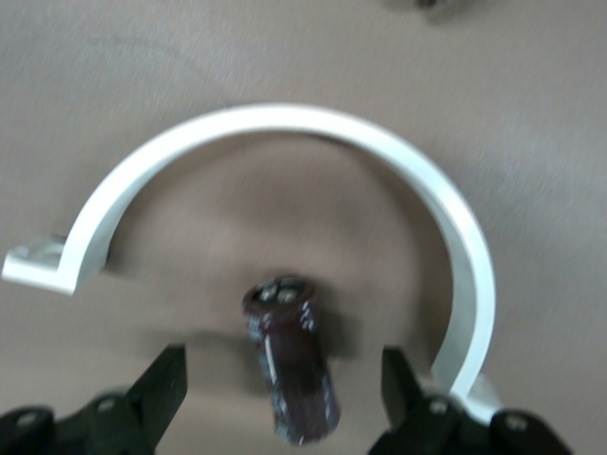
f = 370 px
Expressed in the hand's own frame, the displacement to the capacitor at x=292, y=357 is 0.005 metres to the right, 0.018 metres up and 0.027 metres back.
